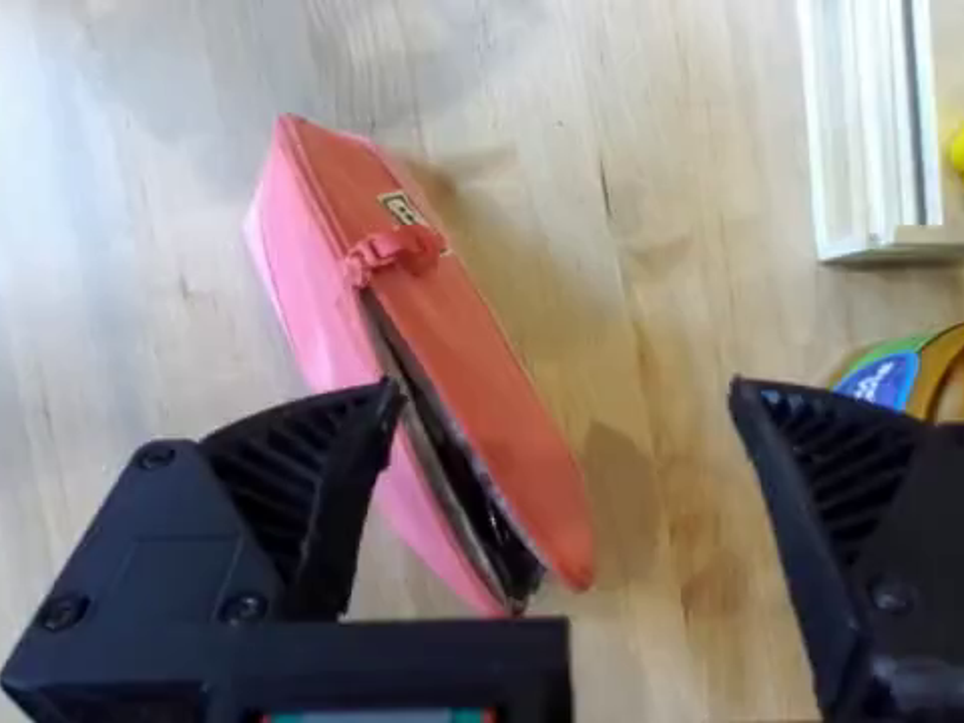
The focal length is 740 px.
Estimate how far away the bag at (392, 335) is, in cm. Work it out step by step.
True size: about 20.7 cm
Opposite edges: (274, 134), (537, 582)
Size in the image = sqrt((537 - 274)^2 + (582 - 134)^2) = 519 px
Distance from the camera = focal length * true size / size in the image = 740 * 20.7 / 519 = 29.5 cm
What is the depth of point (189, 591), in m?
0.11
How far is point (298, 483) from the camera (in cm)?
14.5
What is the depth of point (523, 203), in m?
0.38
